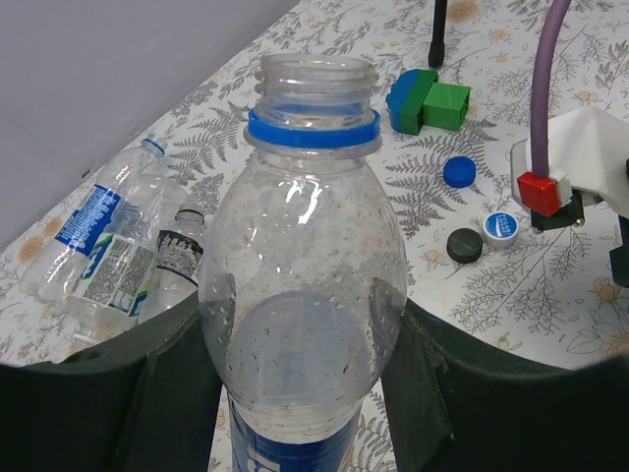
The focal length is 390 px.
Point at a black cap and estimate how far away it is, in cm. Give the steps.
Location: (464, 246)
Edge pixels: (464, 228), (464, 263)
Size in the image = 263 - 228 = 35 px
True size ≈ 3.1 cm
Depth = focal length * true size / size in the image = 390 * 3.1 / 35 = 34.5 cm
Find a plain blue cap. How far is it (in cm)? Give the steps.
Location: (459, 169)
Edge pixels: (459, 156), (459, 187)
Size in the image = 187 - 156 = 31 px
True size ≈ 3.1 cm
Depth = focal length * true size / size in the image = 390 * 3.1 / 31 = 39.0 cm
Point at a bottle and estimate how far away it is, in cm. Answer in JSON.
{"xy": [302, 289], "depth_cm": 8.6}
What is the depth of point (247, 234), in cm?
8.8
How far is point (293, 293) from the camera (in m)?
0.086
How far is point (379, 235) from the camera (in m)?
0.093
